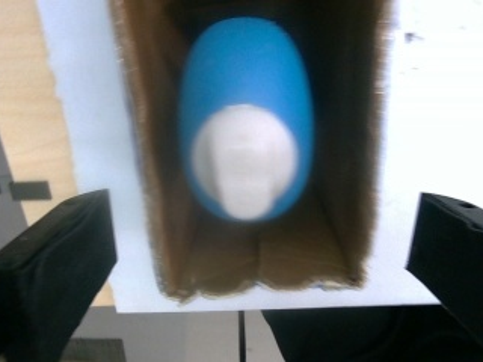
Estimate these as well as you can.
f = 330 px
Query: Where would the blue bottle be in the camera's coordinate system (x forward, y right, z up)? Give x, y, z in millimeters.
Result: (96, 5, 16)
